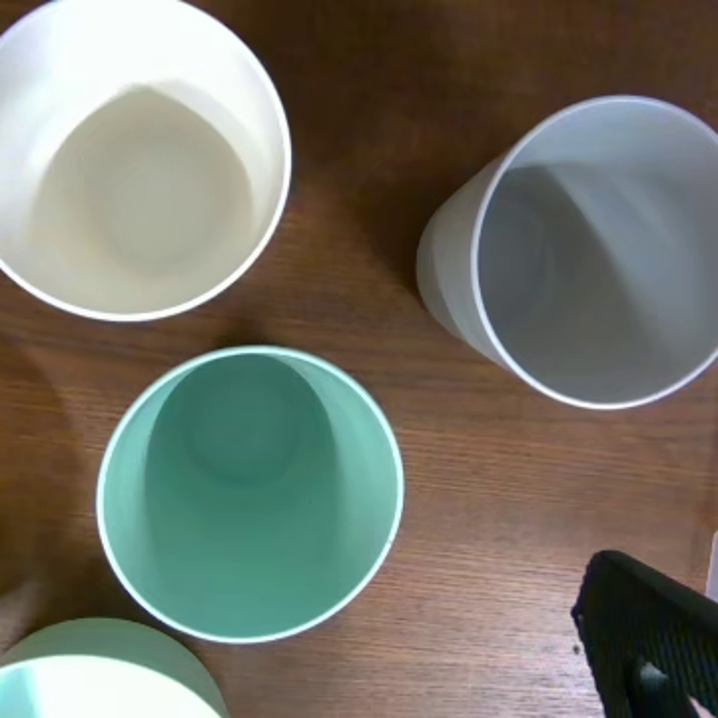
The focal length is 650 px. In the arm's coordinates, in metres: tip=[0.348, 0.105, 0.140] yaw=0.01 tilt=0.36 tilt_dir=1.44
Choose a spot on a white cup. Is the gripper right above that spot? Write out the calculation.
White cup: at (591, 248)
Spot straight below the gripper: (253, 413)
Error right in the image ≈ 0.117 m
Error up in the image ≈ 0.061 m
Image right, in the arm's axes = (cos(yaw), sin(yaw)) = (cos(0.01), sin(0.01)) = (1.000, 0.010)
Image up, in the arm's axes = (-sin(yaw), cos(yaw)) = (-0.010, 1.000)
Move = error right × image right + error up × image up = 0.117 × (1.000, 0.010) + 0.061 × (-0.010, 1.000) = (0.116, 0.062) m
Goal = tip + move = (0.348, 0.105) + (0.116, 0.062) = (0.464, 0.167) m
Distance to move = √(0.116² + 0.062²) = 0.132 m
Lined up (within 0.02 m)? 0.132 ≥ 0.02, so no
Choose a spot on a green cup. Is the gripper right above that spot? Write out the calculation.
Green cup: at (250, 477)
Spot straight below the gripper: (253, 413)
Error right in the image ≈ -0.001 m
Error up in the image ≈ -0.025 m
Image right, in the arm's axes = (cos(yaw), sin(yaw)) = (cos(0.01), sin(0.01)) = (1.000, 0.010)
Image up, in the arm's axes = (-sin(yaw), cos(yaw)) = (-0.010, 1.000)
Move = error right × image right + error up × image up = -0.001 × (1.000, 0.010) + (-0.025) × (-0.010, 1.000) = (-0.001, -0.025) m
Goal = tip + move = (0.348, 0.105) + (-0.001, -0.025) = (0.347, 0.080) m
Distance to move = √((-0.001)² + (-0.025)²) = 0.025 m
Lined up (within 0.02 m)? 0.025 ≥ 0.02, so no
